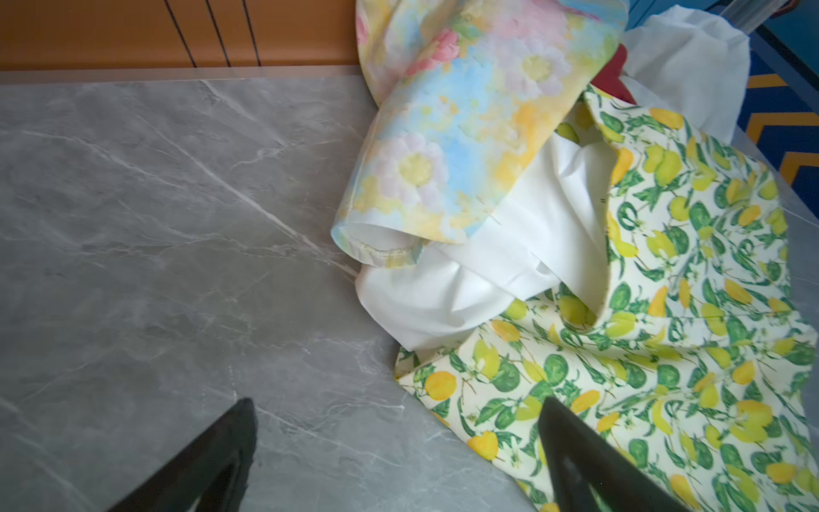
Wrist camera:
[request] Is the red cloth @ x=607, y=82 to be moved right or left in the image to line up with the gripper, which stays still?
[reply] Left
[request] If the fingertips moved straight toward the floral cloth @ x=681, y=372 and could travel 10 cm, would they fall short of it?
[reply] Yes
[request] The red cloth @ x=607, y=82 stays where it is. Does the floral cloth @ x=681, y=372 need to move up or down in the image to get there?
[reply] Up
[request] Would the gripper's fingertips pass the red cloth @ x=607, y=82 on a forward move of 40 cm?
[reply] Yes
